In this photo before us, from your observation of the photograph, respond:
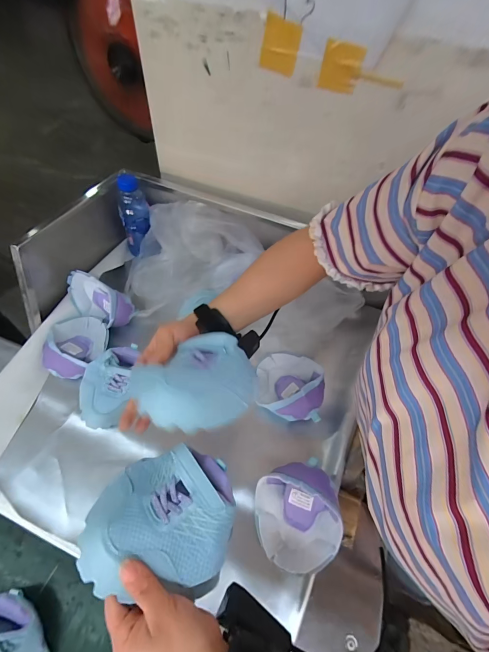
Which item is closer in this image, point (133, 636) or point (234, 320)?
point (133, 636)

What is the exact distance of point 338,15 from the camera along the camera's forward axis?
41.0cm

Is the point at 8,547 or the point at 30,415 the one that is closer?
the point at 8,547

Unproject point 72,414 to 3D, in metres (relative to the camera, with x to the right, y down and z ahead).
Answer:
(-0.326, 0.167, 0.563)

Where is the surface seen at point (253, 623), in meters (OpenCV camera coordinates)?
(0.009, 0.286, 0.285)

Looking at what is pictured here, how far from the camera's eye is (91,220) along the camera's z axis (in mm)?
686

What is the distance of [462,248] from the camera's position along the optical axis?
0.235 metres

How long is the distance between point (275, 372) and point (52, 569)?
47.9 centimetres

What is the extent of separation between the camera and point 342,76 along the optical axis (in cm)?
44.9

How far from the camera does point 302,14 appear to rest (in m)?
0.421

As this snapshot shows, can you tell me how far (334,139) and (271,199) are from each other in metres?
0.166

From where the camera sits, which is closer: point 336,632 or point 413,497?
point 413,497

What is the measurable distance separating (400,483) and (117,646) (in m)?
0.257

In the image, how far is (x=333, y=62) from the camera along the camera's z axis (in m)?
0.444

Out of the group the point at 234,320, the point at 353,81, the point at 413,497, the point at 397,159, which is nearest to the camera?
the point at 413,497

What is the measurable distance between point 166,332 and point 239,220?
370 mm

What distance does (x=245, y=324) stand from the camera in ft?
1.355

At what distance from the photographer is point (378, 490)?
0.912ft

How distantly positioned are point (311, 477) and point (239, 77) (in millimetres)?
679

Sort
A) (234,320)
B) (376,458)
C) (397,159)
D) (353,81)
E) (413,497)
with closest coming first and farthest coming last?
(413,497), (376,458), (234,320), (353,81), (397,159)

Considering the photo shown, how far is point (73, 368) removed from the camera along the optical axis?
0.573m

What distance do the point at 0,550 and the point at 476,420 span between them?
2.165 feet

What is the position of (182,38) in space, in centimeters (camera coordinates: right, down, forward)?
(-10.9, -50.2, 51.9)
